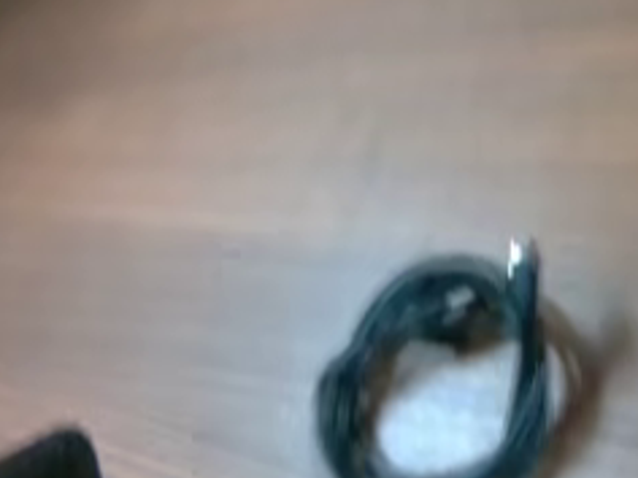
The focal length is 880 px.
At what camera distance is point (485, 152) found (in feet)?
1.556

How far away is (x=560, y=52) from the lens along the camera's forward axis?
481 millimetres

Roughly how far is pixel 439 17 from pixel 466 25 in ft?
0.088

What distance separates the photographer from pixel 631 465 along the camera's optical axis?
0.339 meters

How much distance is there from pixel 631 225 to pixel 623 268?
2.3 centimetres

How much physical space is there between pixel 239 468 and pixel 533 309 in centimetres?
17.3

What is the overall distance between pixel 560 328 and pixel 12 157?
21.16 inches

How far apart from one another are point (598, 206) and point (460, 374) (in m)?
0.103

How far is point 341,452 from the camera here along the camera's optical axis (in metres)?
0.418

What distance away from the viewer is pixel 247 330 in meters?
0.510

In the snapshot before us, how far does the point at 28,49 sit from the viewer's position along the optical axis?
2.931ft

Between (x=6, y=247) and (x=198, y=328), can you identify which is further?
(x=6, y=247)

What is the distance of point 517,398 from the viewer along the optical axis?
1.207 ft

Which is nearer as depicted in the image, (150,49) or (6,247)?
(6,247)

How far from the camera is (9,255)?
69.9 centimetres

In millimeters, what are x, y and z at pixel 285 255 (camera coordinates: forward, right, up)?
(525, -16, -9)

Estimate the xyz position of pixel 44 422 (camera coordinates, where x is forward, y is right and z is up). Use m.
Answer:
(0.570, -0.152, -0.104)

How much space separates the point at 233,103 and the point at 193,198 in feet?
0.265

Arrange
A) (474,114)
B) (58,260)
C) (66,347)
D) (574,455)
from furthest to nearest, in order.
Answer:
(58,260)
(66,347)
(474,114)
(574,455)

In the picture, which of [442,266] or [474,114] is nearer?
[442,266]

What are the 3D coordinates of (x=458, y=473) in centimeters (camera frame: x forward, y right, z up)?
(38.4, 6.1, -10.1)

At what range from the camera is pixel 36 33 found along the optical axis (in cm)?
90.3

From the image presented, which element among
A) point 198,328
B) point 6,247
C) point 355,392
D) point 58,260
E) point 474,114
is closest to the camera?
point 355,392
